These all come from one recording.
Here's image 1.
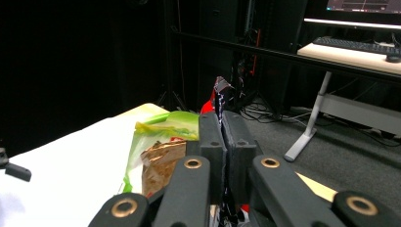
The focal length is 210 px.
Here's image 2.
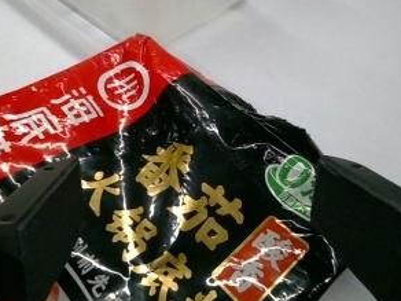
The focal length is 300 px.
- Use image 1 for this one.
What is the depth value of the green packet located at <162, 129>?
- 30 centimetres
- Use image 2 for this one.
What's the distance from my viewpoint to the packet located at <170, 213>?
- 11 centimetres
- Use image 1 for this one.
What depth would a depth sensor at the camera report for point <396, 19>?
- 115 centimetres
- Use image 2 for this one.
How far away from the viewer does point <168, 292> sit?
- 10 centimetres
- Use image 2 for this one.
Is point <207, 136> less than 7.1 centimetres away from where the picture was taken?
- no
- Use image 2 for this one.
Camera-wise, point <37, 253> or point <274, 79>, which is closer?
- point <37, 253>
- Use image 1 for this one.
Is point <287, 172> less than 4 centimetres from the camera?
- no
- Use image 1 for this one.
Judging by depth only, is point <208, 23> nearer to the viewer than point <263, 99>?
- yes
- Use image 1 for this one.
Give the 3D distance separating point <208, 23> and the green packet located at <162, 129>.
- 144 centimetres
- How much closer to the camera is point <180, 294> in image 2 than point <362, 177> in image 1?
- 125 centimetres
